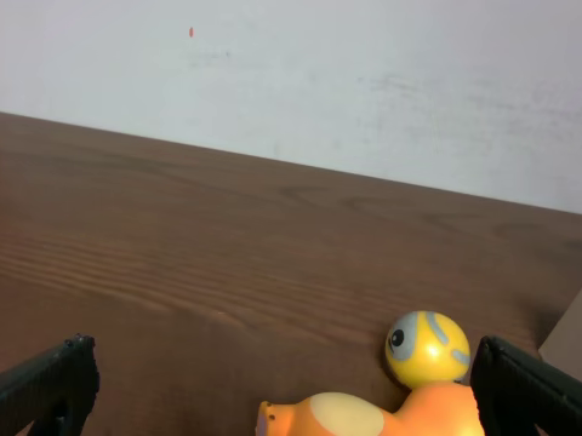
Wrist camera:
Splitting the photo into two halves along a vertical line through the gripper, is the ball missing from the right or left part?
(a) right
(b) left
=> (b) left
To grab the orange toy, should the gripper head right or left in the camera's view?
(a) left
(b) right
=> (b) right
